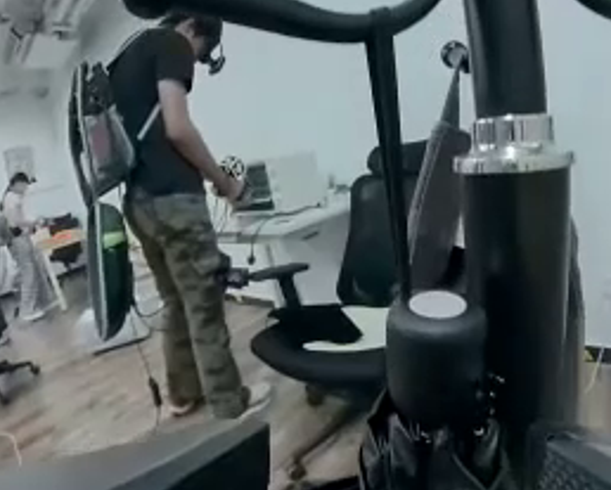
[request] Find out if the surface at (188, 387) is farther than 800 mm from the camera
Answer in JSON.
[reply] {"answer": true}
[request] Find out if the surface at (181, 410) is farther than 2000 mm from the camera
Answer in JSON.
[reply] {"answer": false}
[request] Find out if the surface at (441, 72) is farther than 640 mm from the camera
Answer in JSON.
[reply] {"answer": true}
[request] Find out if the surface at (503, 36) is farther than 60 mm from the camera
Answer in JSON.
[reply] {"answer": true}
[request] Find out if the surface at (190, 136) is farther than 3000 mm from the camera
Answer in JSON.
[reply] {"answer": false}
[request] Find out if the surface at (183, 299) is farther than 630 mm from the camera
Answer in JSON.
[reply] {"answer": true}
